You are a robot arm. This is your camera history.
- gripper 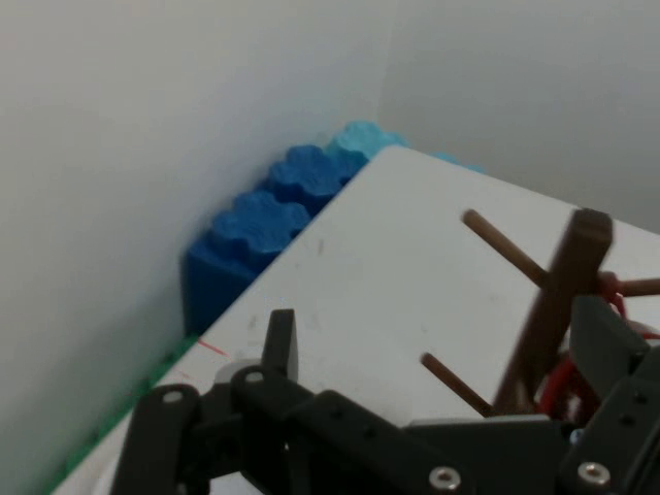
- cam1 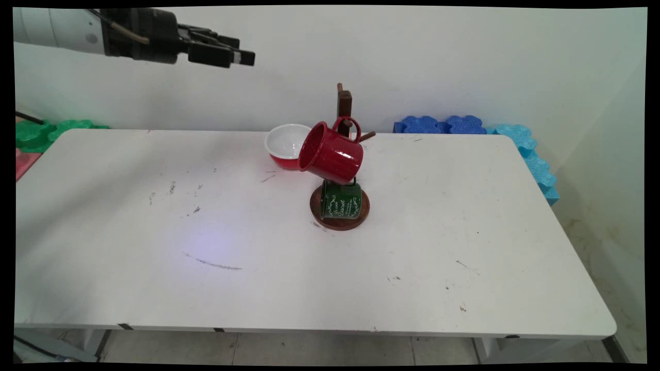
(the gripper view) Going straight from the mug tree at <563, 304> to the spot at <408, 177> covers 21 inches.
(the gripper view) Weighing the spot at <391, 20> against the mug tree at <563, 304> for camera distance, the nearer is the mug tree at <563, 304>.
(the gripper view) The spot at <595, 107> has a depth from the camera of 44 inches.
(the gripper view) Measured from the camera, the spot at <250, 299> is 26 inches away.
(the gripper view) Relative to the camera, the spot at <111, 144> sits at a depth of 24 inches.
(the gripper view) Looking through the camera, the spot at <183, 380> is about 23 inches away.
